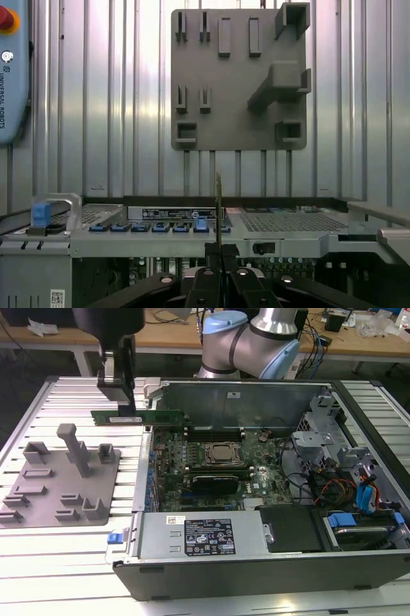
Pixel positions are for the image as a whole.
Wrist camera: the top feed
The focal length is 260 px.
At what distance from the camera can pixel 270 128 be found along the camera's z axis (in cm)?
38.7

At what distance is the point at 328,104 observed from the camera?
39.4 centimetres

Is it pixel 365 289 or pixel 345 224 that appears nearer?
pixel 345 224

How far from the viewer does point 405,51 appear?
1.295ft

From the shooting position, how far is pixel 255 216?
0.317 metres

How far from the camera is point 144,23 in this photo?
397mm

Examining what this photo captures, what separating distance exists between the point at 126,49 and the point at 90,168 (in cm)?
19.4

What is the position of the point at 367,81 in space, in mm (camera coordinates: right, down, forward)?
(258, -120, 394)

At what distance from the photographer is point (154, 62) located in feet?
1.299

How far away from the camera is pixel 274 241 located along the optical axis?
224 mm

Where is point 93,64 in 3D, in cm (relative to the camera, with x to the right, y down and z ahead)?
(-17.3, -14.5, 39.5)

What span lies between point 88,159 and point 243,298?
14.24 inches

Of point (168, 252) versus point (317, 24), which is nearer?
point (168, 252)

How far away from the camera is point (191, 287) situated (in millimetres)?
106

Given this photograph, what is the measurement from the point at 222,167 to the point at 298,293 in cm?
29.6

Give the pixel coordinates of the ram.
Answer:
(218, 205)

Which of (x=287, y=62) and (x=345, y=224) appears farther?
(x=345, y=224)

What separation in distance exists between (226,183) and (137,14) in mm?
301
